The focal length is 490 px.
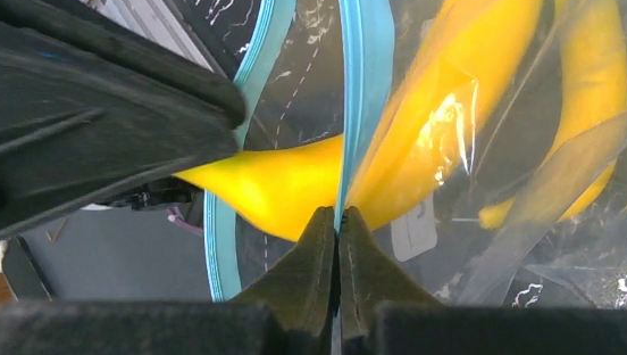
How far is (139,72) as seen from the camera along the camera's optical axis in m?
0.138

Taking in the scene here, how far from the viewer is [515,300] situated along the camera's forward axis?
0.344m

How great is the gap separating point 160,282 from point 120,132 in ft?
1.644

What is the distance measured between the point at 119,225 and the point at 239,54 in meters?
0.294

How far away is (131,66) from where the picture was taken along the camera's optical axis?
0.449 ft

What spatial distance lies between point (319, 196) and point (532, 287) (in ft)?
0.832

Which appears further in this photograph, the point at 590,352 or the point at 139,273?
the point at 139,273

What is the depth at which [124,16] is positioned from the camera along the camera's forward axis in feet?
2.005

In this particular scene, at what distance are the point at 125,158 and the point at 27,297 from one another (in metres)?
0.779

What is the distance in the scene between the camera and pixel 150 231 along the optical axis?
0.604m

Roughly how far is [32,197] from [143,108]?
0.045 metres

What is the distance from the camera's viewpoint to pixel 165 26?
1.852ft

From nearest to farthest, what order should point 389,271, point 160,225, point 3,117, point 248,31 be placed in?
point 389,271, point 3,117, point 248,31, point 160,225

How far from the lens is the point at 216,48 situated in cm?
51.3

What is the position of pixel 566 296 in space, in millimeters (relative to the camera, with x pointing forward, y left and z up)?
(323, -169, -80)

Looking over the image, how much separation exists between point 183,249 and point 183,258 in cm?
1.0

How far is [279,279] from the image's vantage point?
0.091 meters

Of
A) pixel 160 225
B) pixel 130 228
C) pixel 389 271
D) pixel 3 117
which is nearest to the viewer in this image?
pixel 389 271

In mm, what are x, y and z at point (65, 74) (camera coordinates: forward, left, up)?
(120, 59, 25)

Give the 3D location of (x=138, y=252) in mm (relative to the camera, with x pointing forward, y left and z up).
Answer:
(622, 214, -90)

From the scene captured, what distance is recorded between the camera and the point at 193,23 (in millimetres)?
533

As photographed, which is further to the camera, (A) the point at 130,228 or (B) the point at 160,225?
(A) the point at 130,228
